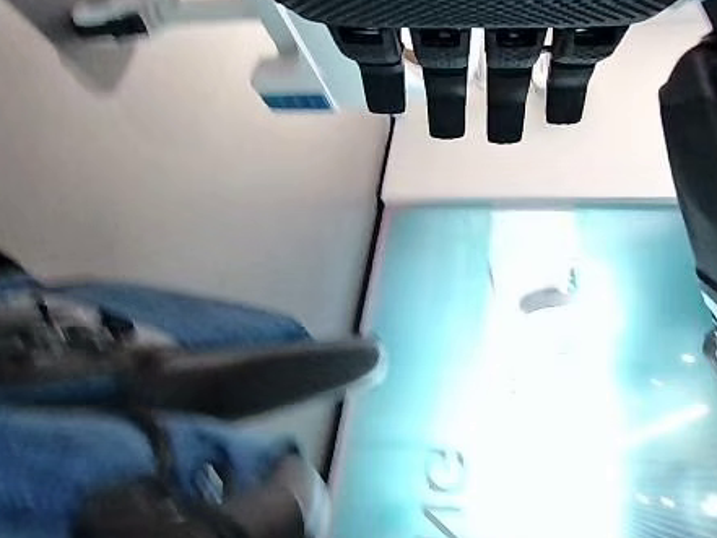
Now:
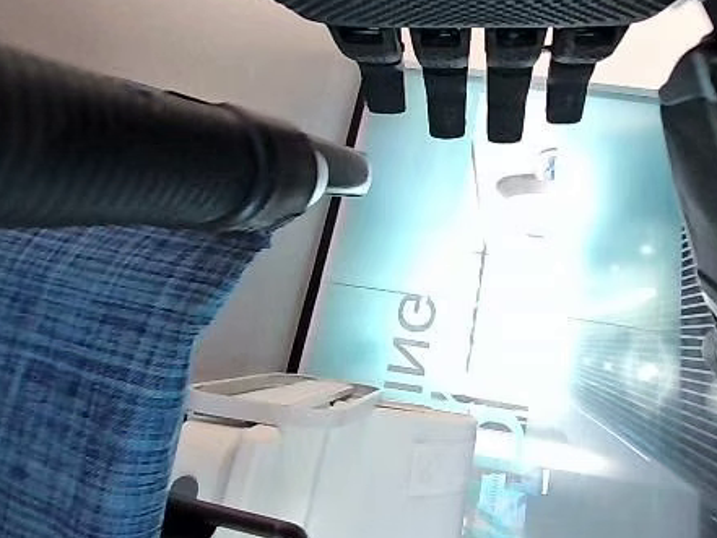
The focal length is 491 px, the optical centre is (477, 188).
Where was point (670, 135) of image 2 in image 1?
on the gripper
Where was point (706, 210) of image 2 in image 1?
on the gripper
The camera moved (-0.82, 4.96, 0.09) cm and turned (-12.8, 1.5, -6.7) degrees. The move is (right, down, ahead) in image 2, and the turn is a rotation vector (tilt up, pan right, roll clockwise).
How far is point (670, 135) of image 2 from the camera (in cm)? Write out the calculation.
Match in image 1: it moves with the camera, so can't triangulate
Estimated depth ≈ 8.5 cm
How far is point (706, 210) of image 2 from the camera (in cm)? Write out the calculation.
Match in image 1: it moves with the camera, so can't triangulate
Estimated depth ≈ 8.5 cm
